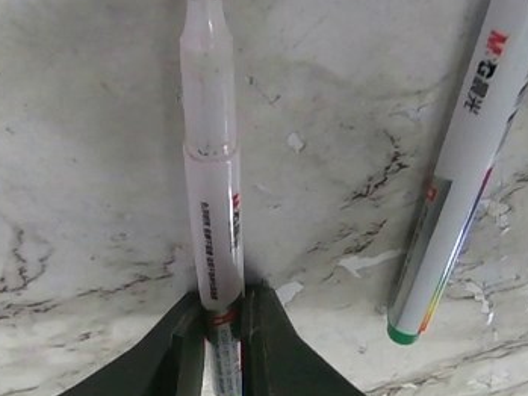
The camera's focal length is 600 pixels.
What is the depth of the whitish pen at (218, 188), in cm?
11.3
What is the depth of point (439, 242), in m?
0.125
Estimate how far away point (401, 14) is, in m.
0.095
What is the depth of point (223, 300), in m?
0.135
